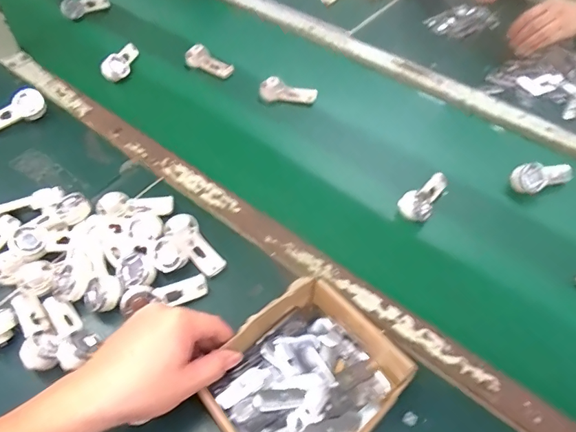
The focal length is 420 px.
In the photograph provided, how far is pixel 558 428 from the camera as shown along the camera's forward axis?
17.25 inches

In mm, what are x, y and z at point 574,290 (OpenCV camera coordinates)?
(348, 91, 547)

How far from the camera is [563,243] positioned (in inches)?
23.04

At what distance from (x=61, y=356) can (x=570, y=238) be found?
2.074ft

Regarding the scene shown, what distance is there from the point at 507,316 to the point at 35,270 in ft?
1.90

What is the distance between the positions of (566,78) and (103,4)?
865mm

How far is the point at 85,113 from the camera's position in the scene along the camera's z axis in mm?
642

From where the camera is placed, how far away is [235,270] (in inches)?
20.47

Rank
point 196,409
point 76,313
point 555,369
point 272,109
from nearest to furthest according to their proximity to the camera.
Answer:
point 196,409 < point 76,313 < point 555,369 < point 272,109

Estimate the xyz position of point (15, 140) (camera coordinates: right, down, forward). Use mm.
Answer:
(-395, -109, 586)

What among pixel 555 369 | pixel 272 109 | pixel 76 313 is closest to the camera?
pixel 76 313

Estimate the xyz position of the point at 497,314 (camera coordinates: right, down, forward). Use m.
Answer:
(0.267, 0.127, 0.568)

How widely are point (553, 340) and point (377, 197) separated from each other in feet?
0.93

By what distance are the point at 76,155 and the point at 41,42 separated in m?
0.42

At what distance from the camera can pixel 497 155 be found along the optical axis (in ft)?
2.21

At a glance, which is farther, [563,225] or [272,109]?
[272,109]

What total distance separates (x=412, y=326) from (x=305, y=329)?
12.2 cm

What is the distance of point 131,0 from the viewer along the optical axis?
3.099 ft

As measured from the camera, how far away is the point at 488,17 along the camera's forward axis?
2.955ft

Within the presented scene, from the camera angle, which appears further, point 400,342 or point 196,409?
point 400,342

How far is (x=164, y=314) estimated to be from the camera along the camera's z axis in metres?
0.36

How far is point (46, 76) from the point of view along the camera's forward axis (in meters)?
0.68

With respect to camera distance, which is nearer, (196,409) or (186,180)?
(196,409)
